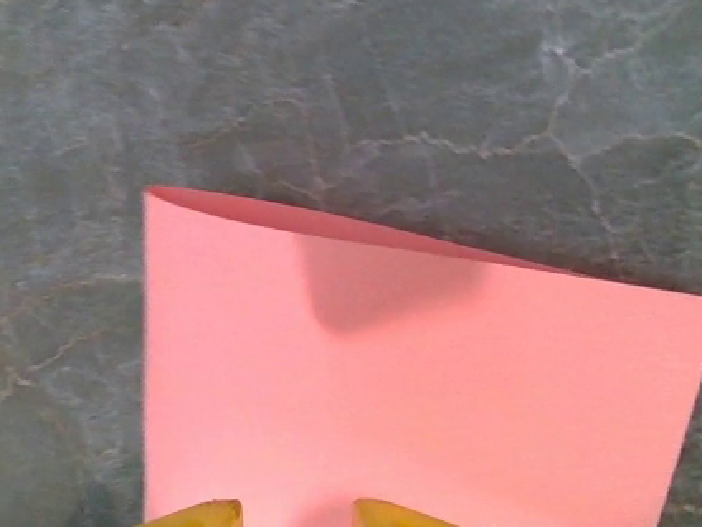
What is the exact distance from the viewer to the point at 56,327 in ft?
0.544

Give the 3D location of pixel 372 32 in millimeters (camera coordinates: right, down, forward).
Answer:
(3, -38, 107)

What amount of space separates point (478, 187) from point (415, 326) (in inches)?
0.94

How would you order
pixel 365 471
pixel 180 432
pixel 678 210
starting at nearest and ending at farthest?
pixel 678 210
pixel 365 471
pixel 180 432

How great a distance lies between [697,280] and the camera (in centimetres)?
8.8

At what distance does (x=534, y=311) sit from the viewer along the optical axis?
95 millimetres

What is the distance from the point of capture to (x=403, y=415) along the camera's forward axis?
0.109 meters

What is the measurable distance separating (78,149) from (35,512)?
0.112 meters

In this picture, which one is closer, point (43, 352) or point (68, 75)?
point (68, 75)

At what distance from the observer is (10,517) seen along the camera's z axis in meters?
0.194

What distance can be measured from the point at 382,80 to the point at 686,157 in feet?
0.152

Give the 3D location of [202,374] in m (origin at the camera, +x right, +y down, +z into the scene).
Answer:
(-0.032, 0.024, 0.135)

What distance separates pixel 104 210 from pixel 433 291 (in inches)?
3.40

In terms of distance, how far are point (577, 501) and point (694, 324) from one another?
3.1 cm

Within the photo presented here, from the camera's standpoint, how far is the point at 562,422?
96 millimetres

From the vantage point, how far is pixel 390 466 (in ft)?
0.366

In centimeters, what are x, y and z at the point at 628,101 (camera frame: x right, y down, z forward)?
(3.7, -2.1, 8.9)

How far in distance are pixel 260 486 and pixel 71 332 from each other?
0.228ft

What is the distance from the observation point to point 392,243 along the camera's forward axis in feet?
0.354

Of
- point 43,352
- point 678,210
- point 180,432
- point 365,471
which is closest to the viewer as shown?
point 678,210

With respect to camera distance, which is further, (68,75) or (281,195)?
(68,75)

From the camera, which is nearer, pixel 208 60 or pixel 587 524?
pixel 587 524

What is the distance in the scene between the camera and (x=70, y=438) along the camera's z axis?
17.0 cm
